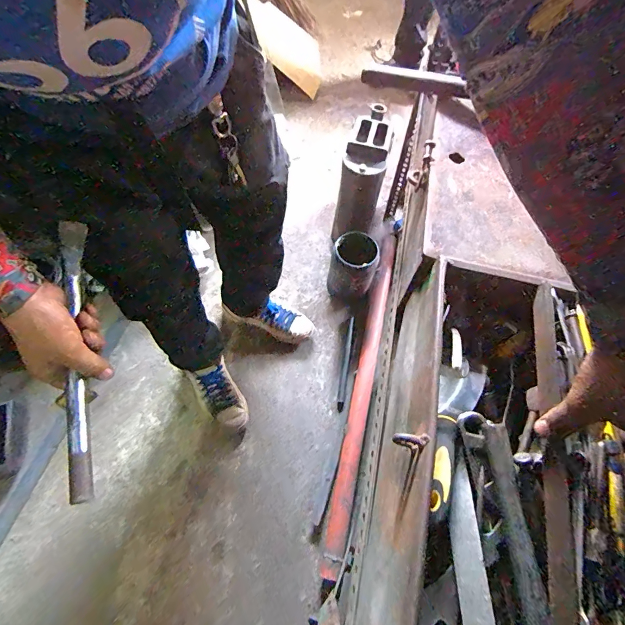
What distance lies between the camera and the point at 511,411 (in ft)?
1.45

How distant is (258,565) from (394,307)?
2.489 feet

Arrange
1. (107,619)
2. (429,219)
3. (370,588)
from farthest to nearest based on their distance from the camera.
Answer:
1. (107,619)
2. (429,219)
3. (370,588)

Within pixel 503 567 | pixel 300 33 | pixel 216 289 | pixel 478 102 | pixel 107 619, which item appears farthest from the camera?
pixel 300 33

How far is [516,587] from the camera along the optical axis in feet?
1.10

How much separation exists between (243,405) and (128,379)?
33.2 centimetres

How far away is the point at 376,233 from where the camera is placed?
1.37 meters

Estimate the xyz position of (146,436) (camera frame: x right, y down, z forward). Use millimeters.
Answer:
(-440, 328, 983)

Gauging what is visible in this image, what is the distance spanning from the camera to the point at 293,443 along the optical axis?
1.04 metres

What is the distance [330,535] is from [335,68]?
2016mm

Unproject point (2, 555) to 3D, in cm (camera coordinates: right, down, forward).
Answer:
(-76.9, 60.3, 92.1)

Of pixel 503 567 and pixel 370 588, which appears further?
pixel 370 588

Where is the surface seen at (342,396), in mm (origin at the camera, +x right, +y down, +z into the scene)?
(84, 239, 1054)

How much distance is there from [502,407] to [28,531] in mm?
1164

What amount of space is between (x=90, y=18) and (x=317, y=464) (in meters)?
0.99

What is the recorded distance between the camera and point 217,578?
2.910ft

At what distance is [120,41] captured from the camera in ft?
0.73

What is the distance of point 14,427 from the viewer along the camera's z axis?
3.202 feet

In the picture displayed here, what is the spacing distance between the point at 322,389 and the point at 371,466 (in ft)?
1.92

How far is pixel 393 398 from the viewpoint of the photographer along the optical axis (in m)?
0.50

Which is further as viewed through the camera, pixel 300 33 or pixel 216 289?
pixel 300 33

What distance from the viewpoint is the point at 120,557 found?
0.93 m

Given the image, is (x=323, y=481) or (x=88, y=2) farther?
(x=323, y=481)
